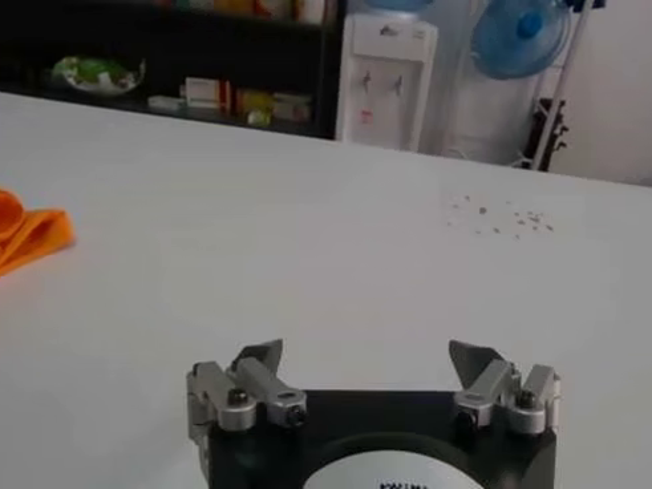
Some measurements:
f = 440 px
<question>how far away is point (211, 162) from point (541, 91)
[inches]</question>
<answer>62.5 inches</answer>
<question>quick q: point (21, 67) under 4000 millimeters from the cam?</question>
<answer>Yes</answer>
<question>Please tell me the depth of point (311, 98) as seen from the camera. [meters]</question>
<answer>1.774 meters</answer>
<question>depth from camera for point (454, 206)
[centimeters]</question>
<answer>47.0 centimeters</answer>
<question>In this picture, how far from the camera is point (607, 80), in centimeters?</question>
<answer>161.7 centimeters</answer>
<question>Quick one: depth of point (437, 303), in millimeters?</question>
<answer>330 millimeters</answer>
